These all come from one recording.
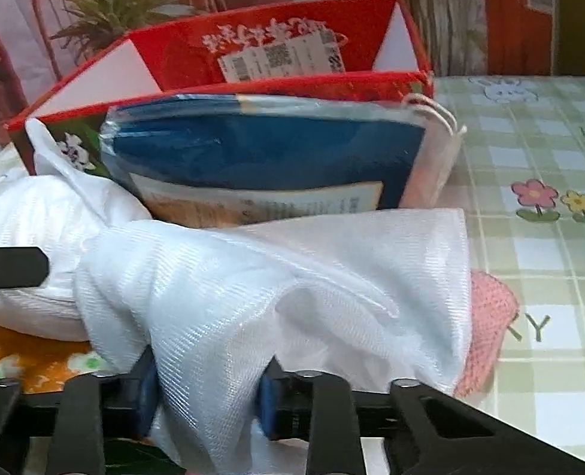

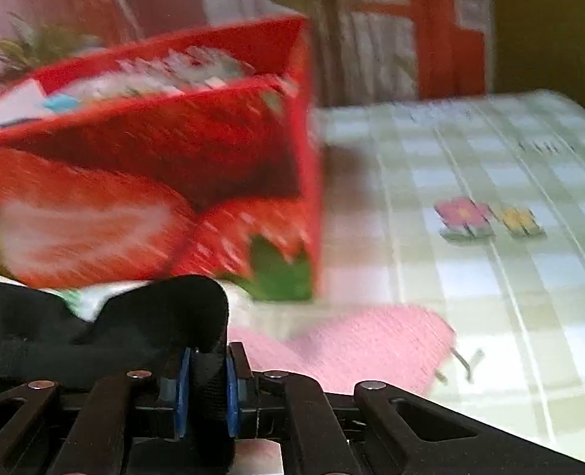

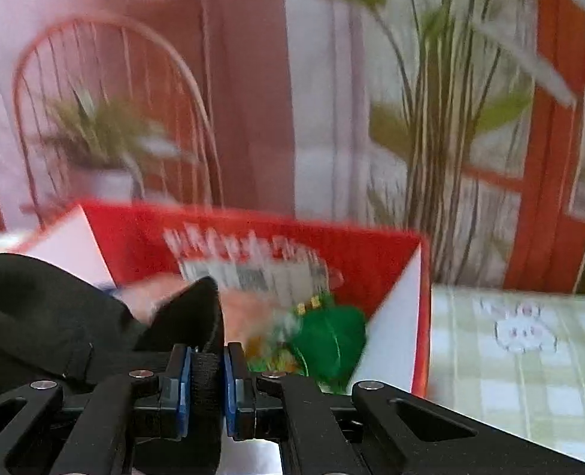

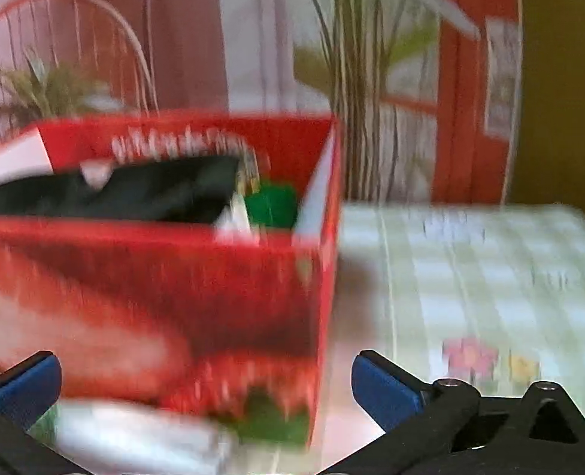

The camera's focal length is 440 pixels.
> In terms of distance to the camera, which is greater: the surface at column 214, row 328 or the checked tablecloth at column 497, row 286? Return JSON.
{"estimate": "checked tablecloth at column 497, row 286"}
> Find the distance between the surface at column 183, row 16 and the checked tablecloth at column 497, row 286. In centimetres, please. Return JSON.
{"estimate_cm": 51.2}
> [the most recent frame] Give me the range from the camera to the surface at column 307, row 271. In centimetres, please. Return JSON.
{"estimate_cm": 17.1}
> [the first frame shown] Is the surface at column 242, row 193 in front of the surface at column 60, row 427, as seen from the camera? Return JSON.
{"estimate": false}
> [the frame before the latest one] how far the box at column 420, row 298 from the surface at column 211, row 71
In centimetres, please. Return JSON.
{"estimate_cm": 41.2}
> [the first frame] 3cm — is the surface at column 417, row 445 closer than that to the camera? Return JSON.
{"estimate": false}
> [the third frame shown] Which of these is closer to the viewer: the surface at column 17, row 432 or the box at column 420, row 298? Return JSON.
{"estimate": "surface at column 17, row 432"}
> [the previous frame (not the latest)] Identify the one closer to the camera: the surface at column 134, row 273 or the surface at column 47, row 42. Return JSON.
{"estimate": "surface at column 134, row 273"}
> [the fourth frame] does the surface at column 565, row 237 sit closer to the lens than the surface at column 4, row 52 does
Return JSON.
{"estimate": true}
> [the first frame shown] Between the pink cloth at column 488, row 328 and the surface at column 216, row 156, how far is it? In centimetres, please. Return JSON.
{"estimate_cm": 18.1}
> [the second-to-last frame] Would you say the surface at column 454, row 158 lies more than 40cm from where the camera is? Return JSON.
{"estimate": true}
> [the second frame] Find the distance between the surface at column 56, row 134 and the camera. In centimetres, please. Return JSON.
{"estimate_cm": 20.7}
